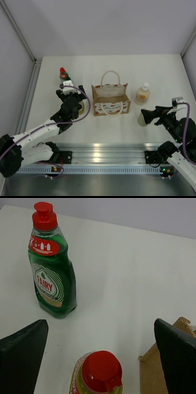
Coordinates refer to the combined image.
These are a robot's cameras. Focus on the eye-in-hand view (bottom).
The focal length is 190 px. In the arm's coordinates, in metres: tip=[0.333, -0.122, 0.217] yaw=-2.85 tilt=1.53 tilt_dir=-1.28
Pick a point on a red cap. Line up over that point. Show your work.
Red cap: at (97, 383)
Where the gripper would land: (83, 386)
Error right in the picture ≈ 0.000 m
Error up in the picture ≈ -0.043 m
Picture right, in the arm's axes = (cos(yaw), sin(yaw)) = (cos(-2.85), sin(-2.85)) = (-0.958, -0.287)
Picture up, in the arm's axes = (-sin(yaw), cos(yaw)) = (0.287, -0.958)
Move = error right * picture right + error up * picture up = 0.000 * (-0.958, -0.287) + (-0.043) * (0.287, -0.958) = (-0.012, 0.041) m
Goal = tip + move = (0.333, -0.122) + (-0.012, 0.041) = (0.321, -0.081) m
Length of the move = sqrt((-0.012)^2 + 0.041^2) = 0.043 m
Lined up to begin with (within 0.02 m)? 0.043 >= 0.02, so no
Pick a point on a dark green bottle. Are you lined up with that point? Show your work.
Dark green bottle: at (51, 274)
Where the gripper would land: (83, 386)
Error right in the picture ≈ -0.063 m
Error up in the picture ≈ 0.125 m
Picture right, in the arm's axes = (cos(yaw), sin(yaw)) = (cos(-2.85), sin(-2.85)) = (-0.958, -0.287)
Picture up, in the arm's axes = (-sin(yaw), cos(yaw)) = (0.287, -0.958)
Move = error right * picture right + error up * picture up = -0.063 * (-0.958, -0.287) + 0.125 * (0.287, -0.958) = (0.096, -0.102) m
Goal = tip + move = (0.333, -0.122) + (0.096, -0.102) = (0.429, -0.224) m
Length of the move = sqrt(0.096^2 + (-0.102)^2) = 0.140 m
Lined up (within 0.02 m)? 0.140 >= 0.02, so no
